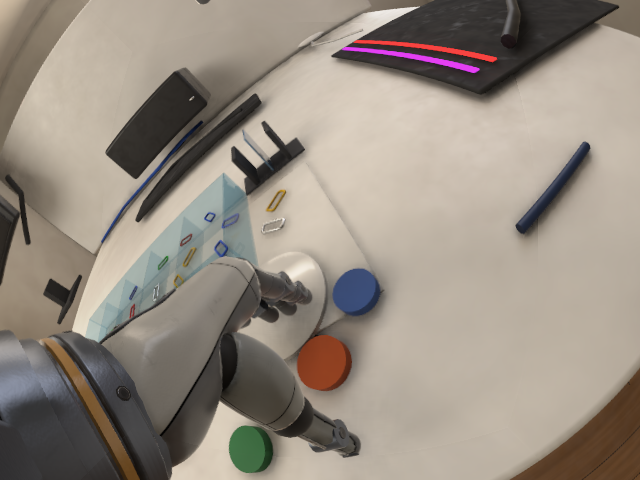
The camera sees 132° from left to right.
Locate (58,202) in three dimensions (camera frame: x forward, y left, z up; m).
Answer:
(1.033, 1.433, 0.206)

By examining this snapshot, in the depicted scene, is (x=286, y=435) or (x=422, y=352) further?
(x=422, y=352)

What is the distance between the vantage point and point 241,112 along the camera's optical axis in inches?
28.34

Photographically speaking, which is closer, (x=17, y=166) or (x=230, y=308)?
(x=230, y=308)

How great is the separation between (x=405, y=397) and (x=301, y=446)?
90 millimetres

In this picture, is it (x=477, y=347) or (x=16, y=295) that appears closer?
(x=477, y=347)

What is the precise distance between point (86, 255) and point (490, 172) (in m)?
3.089

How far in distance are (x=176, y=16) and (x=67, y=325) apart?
229.0 centimetres

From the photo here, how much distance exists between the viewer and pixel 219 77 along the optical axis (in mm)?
1006

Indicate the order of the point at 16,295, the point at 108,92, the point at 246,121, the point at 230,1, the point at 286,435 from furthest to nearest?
1. the point at 16,295
2. the point at 108,92
3. the point at 230,1
4. the point at 246,121
5. the point at 286,435

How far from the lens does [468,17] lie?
395mm

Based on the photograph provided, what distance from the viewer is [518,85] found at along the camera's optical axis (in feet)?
0.808

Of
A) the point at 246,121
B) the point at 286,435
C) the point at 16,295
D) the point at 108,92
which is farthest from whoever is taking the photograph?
the point at 16,295

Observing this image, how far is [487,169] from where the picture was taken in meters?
0.218

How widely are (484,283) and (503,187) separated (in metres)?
0.091

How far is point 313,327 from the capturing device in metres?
0.221

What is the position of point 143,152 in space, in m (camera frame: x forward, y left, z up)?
(0.846, 0.651, 0.323)

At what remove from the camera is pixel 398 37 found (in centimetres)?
49.2

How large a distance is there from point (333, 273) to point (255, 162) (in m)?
0.340

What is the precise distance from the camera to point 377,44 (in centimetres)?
52.5

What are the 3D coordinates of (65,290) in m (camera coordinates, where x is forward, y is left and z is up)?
(1.075, 1.428, -0.283)

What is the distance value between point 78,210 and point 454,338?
171.9 cm

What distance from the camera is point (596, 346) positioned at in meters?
0.100
